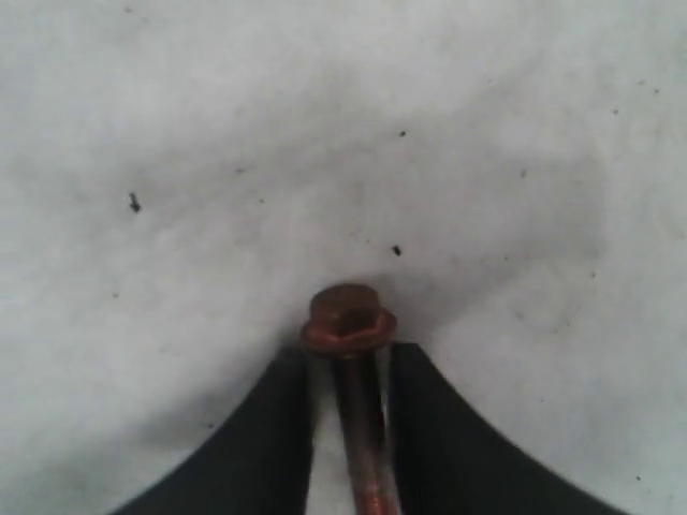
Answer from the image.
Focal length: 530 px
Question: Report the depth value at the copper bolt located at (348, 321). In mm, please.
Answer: 107

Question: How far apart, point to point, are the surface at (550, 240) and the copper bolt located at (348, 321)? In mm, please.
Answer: 60

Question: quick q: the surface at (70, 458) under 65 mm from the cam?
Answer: no

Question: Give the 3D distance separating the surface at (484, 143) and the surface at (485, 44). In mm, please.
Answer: 22

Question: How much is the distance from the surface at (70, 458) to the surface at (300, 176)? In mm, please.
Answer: 77

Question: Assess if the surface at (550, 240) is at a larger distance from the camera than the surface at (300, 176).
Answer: yes

